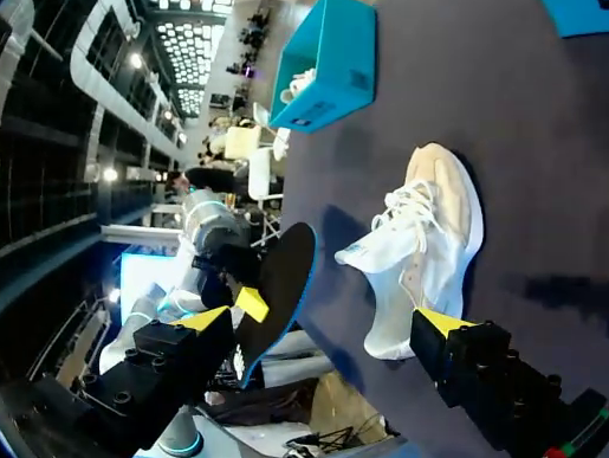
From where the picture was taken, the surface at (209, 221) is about 39.5 centimetres away.
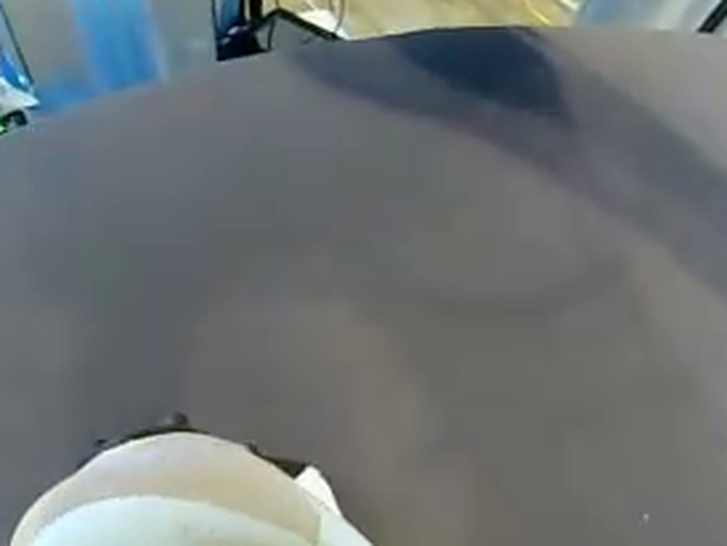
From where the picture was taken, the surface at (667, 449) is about 20.7 centimetres away.
